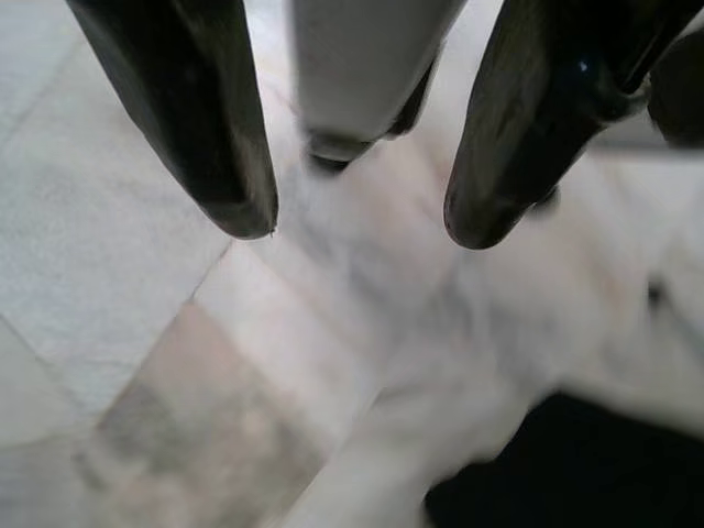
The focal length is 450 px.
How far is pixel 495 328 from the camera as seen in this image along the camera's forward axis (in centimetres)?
61.5

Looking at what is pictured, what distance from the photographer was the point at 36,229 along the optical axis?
0.61 metres

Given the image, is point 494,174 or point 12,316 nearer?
point 494,174

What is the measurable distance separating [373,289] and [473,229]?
1.704 ft

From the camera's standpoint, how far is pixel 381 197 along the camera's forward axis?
607 millimetres

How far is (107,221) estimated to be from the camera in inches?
23.88

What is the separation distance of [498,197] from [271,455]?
0.62 m

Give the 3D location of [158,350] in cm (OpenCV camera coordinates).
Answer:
(-26.3, 12.4, 60.5)

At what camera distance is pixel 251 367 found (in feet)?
1.99

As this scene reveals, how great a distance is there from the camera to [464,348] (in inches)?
24.05

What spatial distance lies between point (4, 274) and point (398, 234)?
0.54 m

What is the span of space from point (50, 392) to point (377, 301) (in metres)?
0.46

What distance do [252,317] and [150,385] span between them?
16.9cm

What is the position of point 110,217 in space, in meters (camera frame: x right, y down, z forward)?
(-0.330, -0.057, 0.606)

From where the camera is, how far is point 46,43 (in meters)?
0.59

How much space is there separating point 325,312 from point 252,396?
0.491ft

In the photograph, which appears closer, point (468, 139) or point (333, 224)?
point (468, 139)

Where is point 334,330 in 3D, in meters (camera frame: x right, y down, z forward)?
(-0.024, 0.098, 0.610)

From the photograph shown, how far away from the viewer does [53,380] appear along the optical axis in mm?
602

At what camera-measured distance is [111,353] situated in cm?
60.1
